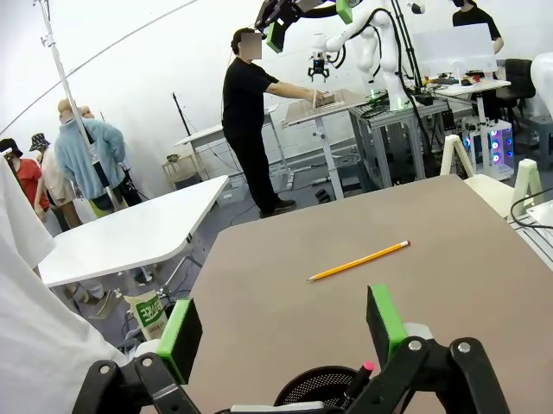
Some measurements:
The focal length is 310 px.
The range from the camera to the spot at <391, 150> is 255.1 cm.
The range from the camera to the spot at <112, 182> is 226.4 cm.
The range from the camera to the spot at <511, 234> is 42.4 cm.
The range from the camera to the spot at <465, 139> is 207.2 cm.
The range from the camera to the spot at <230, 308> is 50.6 cm.
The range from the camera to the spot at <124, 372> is 9.7 cm.
